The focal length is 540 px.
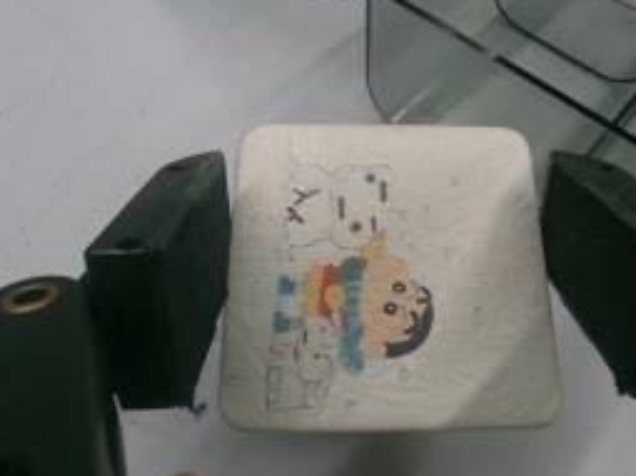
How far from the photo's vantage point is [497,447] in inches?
4.56

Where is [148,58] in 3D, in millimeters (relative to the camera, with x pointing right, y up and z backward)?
(-53, 56, -173)

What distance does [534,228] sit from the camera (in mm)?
93

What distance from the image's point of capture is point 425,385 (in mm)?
85

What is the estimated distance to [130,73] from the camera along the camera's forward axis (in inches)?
6.69

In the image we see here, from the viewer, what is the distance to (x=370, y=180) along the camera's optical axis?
3.80 inches

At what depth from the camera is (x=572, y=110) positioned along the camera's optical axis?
0.101 meters

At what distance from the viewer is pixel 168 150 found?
15.6 cm

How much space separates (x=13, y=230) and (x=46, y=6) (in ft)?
0.284

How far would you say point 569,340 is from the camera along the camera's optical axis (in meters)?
0.126

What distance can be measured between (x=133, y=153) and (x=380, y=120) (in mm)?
71

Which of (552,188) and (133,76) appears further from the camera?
(133,76)

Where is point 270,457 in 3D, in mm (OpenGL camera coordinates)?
(-10, -47, -117)

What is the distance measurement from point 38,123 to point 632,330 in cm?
16.0

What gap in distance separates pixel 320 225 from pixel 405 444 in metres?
0.055

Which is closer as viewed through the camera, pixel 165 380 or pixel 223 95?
pixel 165 380

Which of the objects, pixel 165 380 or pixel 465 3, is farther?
pixel 465 3

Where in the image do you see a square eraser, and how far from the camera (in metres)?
(392, 277), 0.090 metres
